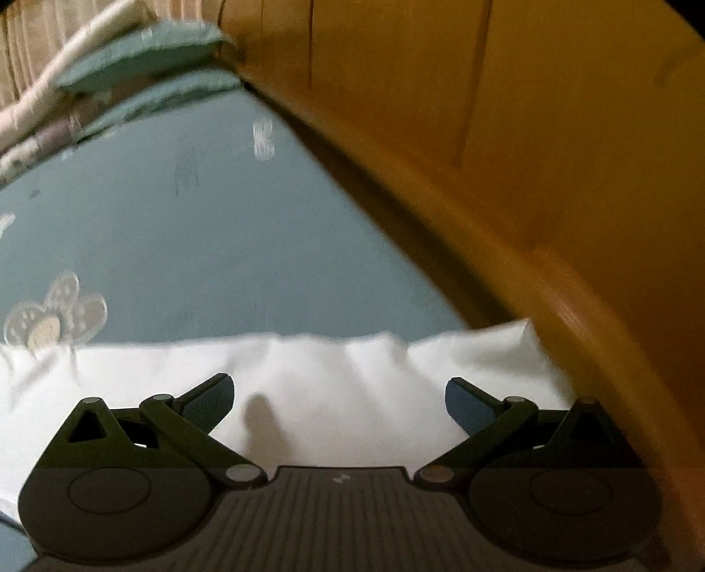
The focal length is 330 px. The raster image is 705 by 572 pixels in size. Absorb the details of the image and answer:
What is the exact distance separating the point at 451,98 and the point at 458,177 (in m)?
0.054

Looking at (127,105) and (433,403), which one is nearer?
(433,403)

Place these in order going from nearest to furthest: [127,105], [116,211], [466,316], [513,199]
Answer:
[513,199] → [466,316] → [116,211] → [127,105]

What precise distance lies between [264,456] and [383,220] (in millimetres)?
215

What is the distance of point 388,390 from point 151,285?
197 mm

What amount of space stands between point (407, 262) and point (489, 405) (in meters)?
0.172

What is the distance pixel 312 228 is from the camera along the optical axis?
0.277 metres

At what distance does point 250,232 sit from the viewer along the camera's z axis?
273 mm

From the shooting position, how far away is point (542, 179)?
14.1 cm

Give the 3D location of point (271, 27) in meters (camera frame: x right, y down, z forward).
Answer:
(-0.131, -0.481, 0.419)

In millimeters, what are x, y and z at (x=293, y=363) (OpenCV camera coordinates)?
(-31, 36, 190)

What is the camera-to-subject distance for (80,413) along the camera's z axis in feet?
0.208

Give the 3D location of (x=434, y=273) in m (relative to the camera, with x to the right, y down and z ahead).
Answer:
(0.067, -0.021, 0.243)

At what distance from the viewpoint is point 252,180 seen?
1.091ft

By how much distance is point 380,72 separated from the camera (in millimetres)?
227

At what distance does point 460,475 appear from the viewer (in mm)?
55

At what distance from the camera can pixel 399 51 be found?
7.72 inches

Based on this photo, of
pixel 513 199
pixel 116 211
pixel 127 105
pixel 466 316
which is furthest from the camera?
pixel 127 105

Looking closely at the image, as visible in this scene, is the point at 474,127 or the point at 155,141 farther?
the point at 155,141

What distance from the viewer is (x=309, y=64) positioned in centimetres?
34.0

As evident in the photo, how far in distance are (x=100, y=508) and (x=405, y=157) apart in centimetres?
25.8

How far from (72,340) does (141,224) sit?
145 millimetres

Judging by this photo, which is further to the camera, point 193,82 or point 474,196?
point 193,82
